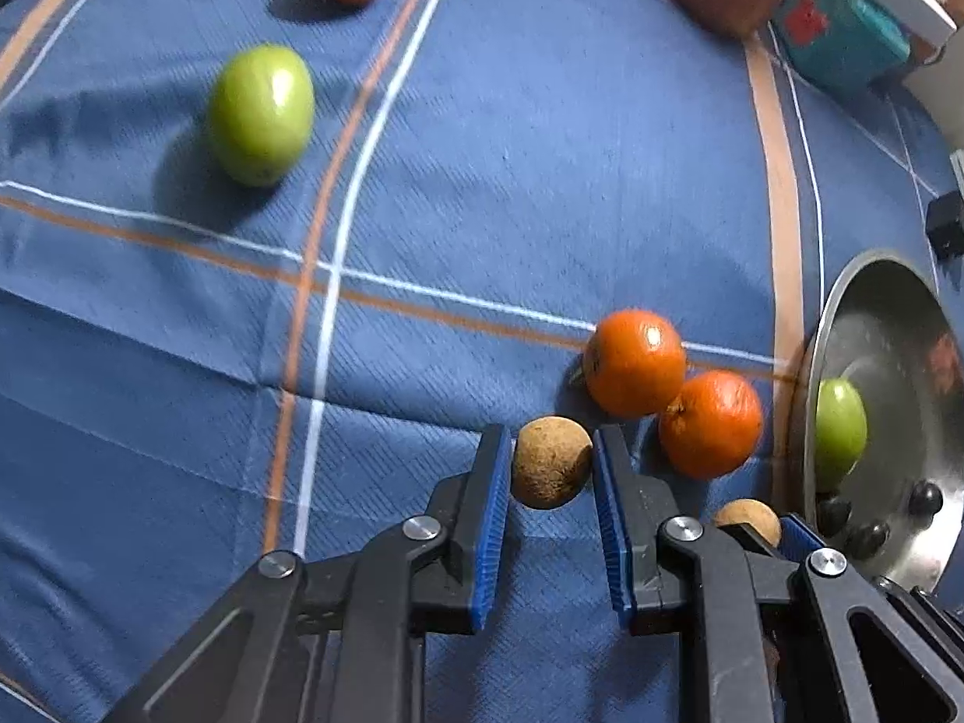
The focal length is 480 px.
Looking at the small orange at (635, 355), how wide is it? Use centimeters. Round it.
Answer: 3 cm.
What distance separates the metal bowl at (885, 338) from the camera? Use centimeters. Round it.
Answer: 26 cm.
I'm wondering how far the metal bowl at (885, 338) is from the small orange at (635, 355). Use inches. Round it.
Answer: 9 in.
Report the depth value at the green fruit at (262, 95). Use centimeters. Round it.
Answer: 12 cm.
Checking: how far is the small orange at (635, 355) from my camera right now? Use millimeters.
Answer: 147 mm.
